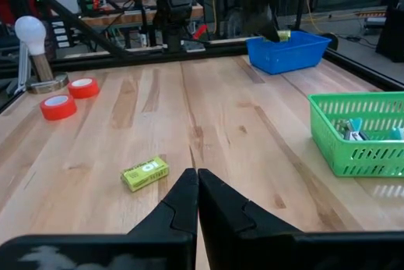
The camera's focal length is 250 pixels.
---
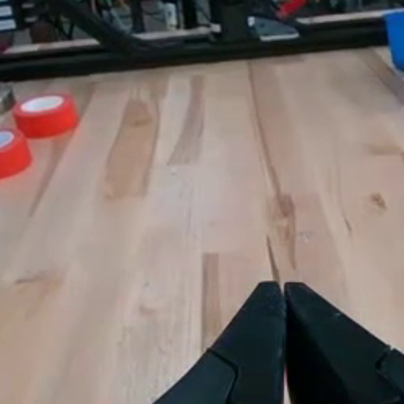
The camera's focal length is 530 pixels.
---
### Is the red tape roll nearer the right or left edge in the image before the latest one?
left

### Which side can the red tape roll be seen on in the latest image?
left

